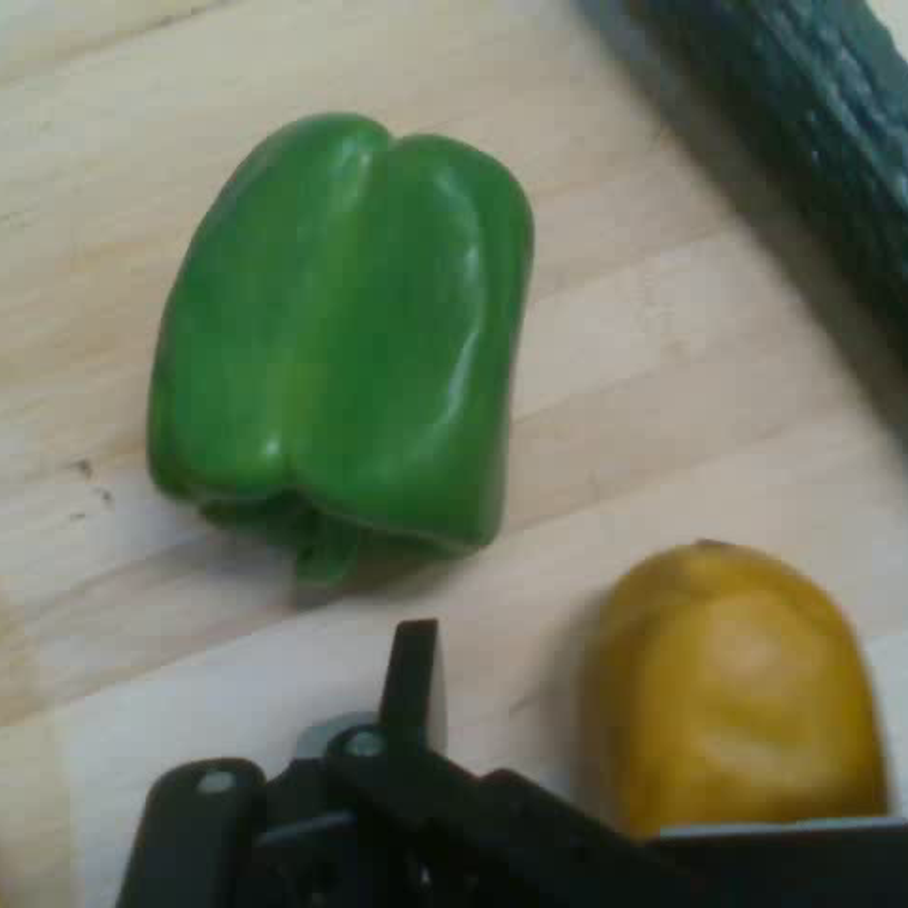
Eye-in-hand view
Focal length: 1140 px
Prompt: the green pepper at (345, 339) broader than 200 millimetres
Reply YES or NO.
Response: NO

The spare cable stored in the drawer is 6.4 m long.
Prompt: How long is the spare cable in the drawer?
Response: 6.4 m

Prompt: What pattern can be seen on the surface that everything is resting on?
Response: It has pale wood grain running in slanted streaks.

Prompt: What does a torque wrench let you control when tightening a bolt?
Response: It lets you control how much turning force is applied to the bolt.

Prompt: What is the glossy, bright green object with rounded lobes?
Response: It is a green bell pepper.

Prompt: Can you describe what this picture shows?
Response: A black gripper is over a light wooden surface holding a green bell pepper, a yellow-brown fruit and a long dark green vegetable that is partly out of view.

